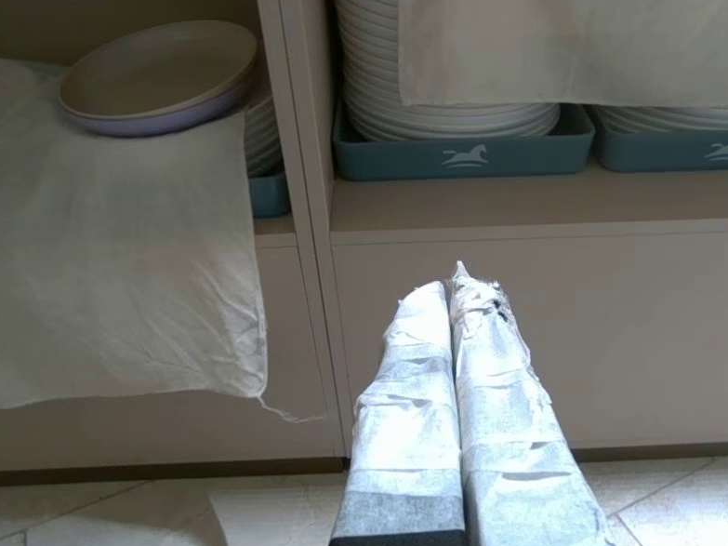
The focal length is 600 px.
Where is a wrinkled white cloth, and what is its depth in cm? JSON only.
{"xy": [44, 277], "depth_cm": 55.0}
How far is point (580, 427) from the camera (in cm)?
74.5
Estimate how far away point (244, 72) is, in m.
0.545
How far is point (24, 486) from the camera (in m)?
0.822
